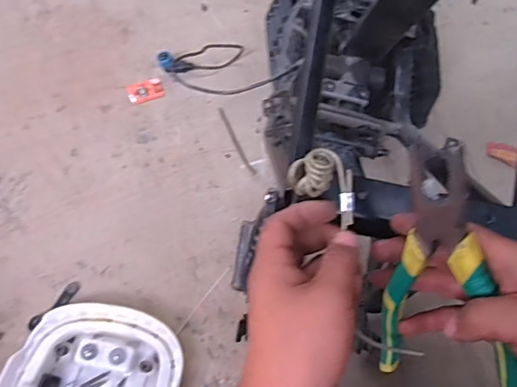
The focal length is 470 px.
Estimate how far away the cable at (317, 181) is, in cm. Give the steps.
Edges: (287, 173), (353, 221)
True size ≈ 5.5 cm
Apparent size = √((353 − 287)² + (221 − 173)²) = 82 px
Depth = focal length × true size / apparent size = 470 × 5.5 / 82 = 31.5 cm
